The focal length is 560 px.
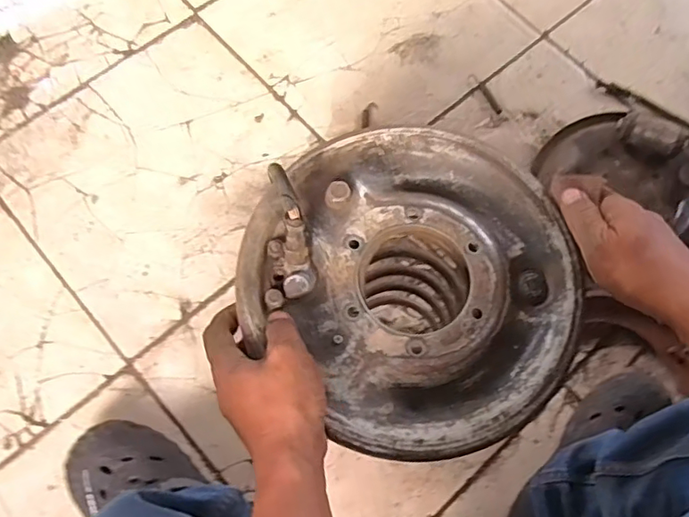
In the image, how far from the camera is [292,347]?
37.7 cm

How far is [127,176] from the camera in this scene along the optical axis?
852 mm

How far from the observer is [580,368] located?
0.720 metres

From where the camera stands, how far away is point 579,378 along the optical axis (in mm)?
714

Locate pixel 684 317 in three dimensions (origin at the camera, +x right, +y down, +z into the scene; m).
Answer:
(0.221, 0.038, 0.340)

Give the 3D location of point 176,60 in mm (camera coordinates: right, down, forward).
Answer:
(-257, -306, 913)

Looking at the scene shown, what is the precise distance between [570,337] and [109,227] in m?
0.661

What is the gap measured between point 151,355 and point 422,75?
0.579m

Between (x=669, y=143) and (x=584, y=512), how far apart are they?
1.663 feet

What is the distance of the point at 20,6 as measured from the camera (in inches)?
37.91

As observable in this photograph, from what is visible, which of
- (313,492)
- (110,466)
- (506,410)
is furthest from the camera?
(110,466)

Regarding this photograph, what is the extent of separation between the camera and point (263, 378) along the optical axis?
14.65 inches

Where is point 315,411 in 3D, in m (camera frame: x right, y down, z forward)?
(-0.018, 0.102, 0.367)

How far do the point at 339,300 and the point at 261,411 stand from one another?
4.39 inches

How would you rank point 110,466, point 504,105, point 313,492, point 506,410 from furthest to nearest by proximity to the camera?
1. point 504,105
2. point 110,466
3. point 506,410
4. point 313,492

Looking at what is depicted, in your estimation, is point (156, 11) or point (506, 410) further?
point (156, 11)

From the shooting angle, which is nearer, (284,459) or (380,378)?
(284,459)

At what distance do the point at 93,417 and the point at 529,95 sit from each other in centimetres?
78.1

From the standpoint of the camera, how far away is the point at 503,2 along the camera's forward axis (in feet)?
3.100

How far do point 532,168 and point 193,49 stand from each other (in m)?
0.557

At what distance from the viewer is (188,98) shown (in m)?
0.889

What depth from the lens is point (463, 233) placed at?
0.461 meters

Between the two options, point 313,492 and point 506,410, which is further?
point 506,410
